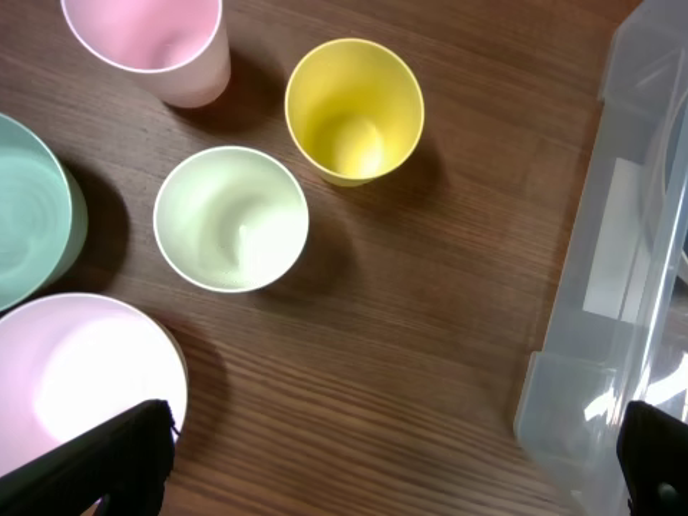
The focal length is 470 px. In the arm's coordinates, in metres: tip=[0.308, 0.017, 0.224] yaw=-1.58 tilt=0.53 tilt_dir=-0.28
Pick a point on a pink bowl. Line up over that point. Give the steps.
Pink bowl: at (75, 357)
Going straight down, the gripper lands at: (345, 322)
Error right in the picture ≈ -0.177 m
Error up in the picture ≈ -0.024 m
Picture right, in the arm's axes = (cos(yaw), sin(yaw)) = (cos(-1.58), sin(-1.58)) = (-0.009, -1.000)
Picture up, in the arm's axes = (-sin(yaw), cos(yaw)) = (1.000, -0.009)
Move = error right × picture right + error up × picture up = -0.177 × (-0.009, -1.000) + (-0.024) × (1.000, -0.009) = (-0.022, 0.177) m
Goal = tip + move = (0.308, 0.017) + (-0.022, 0.177) = (0.286, 0.194) m
Length of the move = √((-0.022)² + 0.177²) = 0.178 m
Lined up to begin with (within 0.02 m)? 0.178 ≥ 0.02, so no
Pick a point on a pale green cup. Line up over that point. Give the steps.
Pale green cup: at (12, 198)
Going straight down, the gripper lands at: (345, 322)
Error right in the picture ≈ -0.218 m
Error up in the picture ≈ 0.080 m
Picture right, in the arm's axes = (cos(yaw), sin(yaw)) = (cos(-1.58), sin(-1.58)) = (-0.009, -1.000)
Picture up, in the arm's axes = (-sin(yaw), cos(yaw)) = (1.000, -0.009)
Move = error right × picture right + error up × picture up = -0.218 × (-0.009, -1.000) + 0.080 × (1.000, -0.009) = (0.082, 0.217) m
Goal = tip + move = (0.308, 0.017) + (0.082, 0.217) = (0.390, 0.234) m
Length of the move = √(0.082² + 0.217²) = 0.232 m
Lined up to begin with (within 0.02 m)? 0.232 ≥ 0.02, so no
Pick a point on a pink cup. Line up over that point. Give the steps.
Pink cup: at (158, 37)
Going straight down, the gripper lands at: (345, 322)
Error right in the picture ≈ -0.131 m
Error up in the picture ≈ 0.193 m
Picture right, in the arm's axes = (cos(yaw), sin(yaw)) = (cos(-1.58), sin(-1.58)) = (-0.009, -1.000)
Picture up, in the arm's axes = (-sin(yaw), cos(yaw)) = (1.000, -0.009)
Move = error right × picture right + error up × picture up = -0.131 × (-0.009, -1.000) + 0.193 × (1.000, -0.009) = (0.194, 0.129) m
Goal = tip + move = (0.308, 0.017) + (0.194, 0.129) = (0.502, 0.146) m
Length of the move = √(0.194² + 0.129²) = 0.233 m
Lined up to begin with (within 0.02 m)? 0.233 ≥ 0.02, so no
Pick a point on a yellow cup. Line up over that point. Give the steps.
Yellow cup: at (356, 99)
Going straight down, the gripper lands at: (345, 322)
Error right in the picture ≈ 0.004 m
Error up in the picture ≈ 0.152 m
Picture right, in the arm's axes = (cos(yaw), sin(yaw)) = (cos(-1.58), sin(-1.58)) = (-0.009, -1.000)
Picture up, in the arm's axes = (-sin(yaw), cos(yaw)) = (1.000, -0.009)
Move = error right × picture right + error up × picture up = 0.004 × (-0.009, -1.000) + 0.152 × (1.000, -0.009) = (0.152, -0.005) m
Goal = tip + move = (0.308, 0.017) + (0.152, -0.005) = (0.460, 0.012) m
Length of the move = √(0.152² + (-0.005)²) = 0.152 m
Lined up to begin with (within 0.02 m)? 0.152 ≥ 0.02, so no
